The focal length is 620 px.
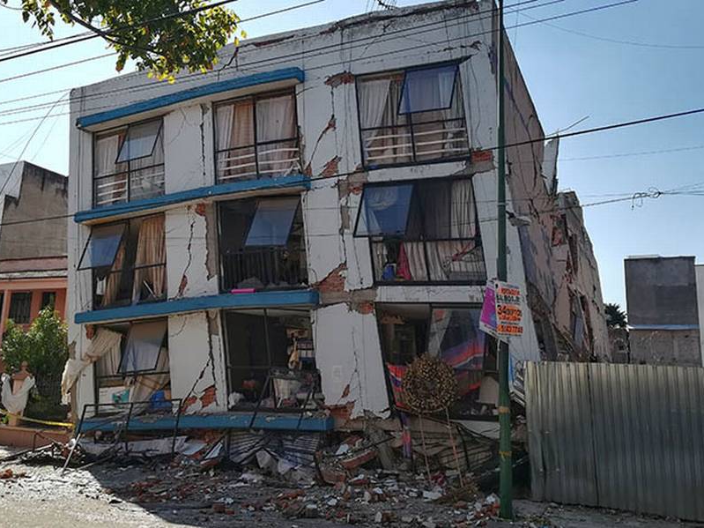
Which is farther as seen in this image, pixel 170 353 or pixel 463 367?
pixel 170 353

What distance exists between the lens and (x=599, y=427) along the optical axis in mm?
10567

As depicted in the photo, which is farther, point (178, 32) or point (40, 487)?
point (40, 487)

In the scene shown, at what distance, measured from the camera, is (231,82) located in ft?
53.2

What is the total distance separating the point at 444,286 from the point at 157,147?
9.29m

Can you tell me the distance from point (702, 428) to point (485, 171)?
6864 mm

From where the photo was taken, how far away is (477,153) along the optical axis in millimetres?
14237

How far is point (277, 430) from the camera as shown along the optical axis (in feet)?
47.9

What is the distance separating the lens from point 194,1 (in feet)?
25.1

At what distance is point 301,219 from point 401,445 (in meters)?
6.11

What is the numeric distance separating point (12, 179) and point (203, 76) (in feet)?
77.9

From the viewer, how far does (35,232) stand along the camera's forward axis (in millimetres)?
34386

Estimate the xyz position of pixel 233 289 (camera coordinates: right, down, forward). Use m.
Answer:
(-3.11, 0.67, 16.18)

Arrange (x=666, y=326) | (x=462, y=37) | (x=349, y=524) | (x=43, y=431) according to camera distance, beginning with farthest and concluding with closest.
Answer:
(x=666, y=326) → (x=43, y=431) → (x=462, y=37) → (x=349, y=524)

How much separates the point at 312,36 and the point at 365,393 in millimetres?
9023

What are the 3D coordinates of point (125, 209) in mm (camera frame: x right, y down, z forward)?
(-6355, -1533, 17334)

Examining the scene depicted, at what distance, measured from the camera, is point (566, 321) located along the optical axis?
69.3 ft

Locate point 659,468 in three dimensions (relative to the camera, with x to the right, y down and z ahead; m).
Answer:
(4.90, 3.26, 10.01)

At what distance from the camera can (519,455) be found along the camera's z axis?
1230cm

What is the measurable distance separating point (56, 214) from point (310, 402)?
91.1ft

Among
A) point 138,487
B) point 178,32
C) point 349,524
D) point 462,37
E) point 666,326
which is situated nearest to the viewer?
point 178,32

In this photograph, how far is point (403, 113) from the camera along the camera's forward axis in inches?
582
